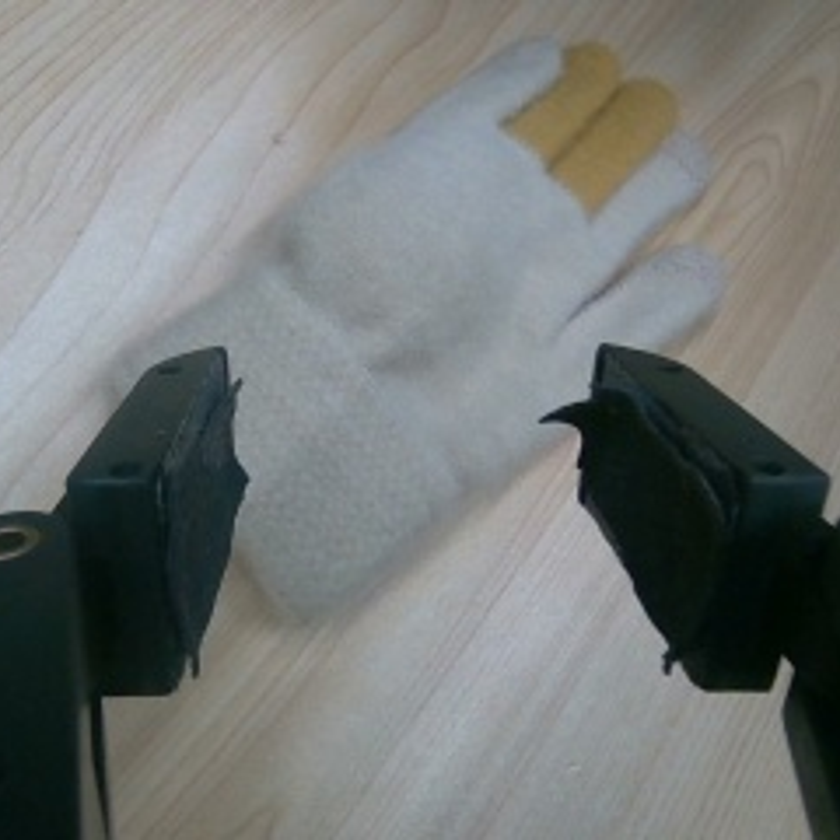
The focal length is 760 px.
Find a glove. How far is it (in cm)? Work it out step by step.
Location: (418, 306)
Edges: (330, 172), (549, 445)
Size in the image = √((549 - 330)² + (445 - 172)²) = 350 px
Actual size ≈ 9.1 cm
Depth = focal length × actual size / size in the image = 760 × 9.1 / 350 = 19.8 cm
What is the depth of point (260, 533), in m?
0.173
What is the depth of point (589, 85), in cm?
23.5
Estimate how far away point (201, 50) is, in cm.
22.1
